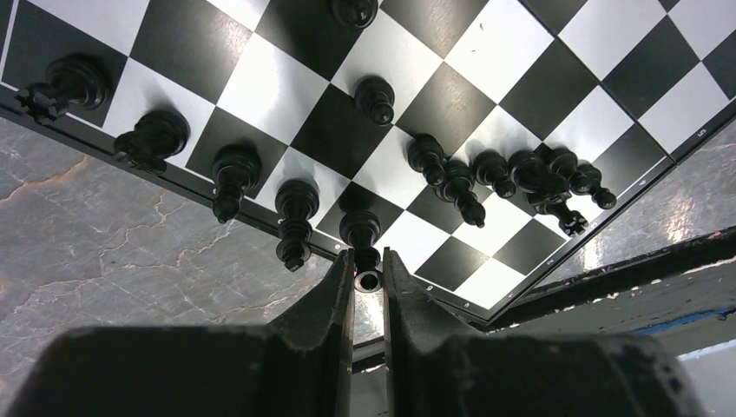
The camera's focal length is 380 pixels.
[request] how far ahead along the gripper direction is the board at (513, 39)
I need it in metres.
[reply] about 0.061 metres
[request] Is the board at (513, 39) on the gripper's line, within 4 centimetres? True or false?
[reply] false
